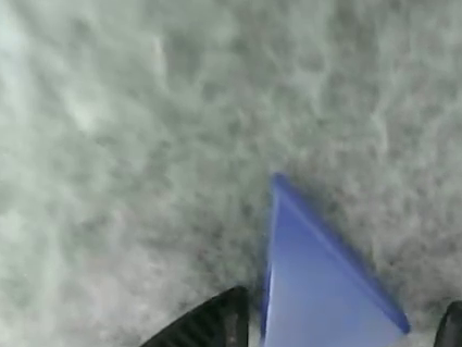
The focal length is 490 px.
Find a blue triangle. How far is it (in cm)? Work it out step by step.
Pixel: (316, 296)
Edge pixels: (262, 296), (397, 305)
Span in pixels = √((397 - 262)² + (305 - 296)²) = 135 px
Physical span ≈ 3.2 cm
Depth = focal length × physical span / span in pixels = 490 × 3.2 / 135 = 11.6 cm
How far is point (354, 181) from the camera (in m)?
0.104
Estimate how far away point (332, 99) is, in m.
0.096
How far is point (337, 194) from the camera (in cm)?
10.6
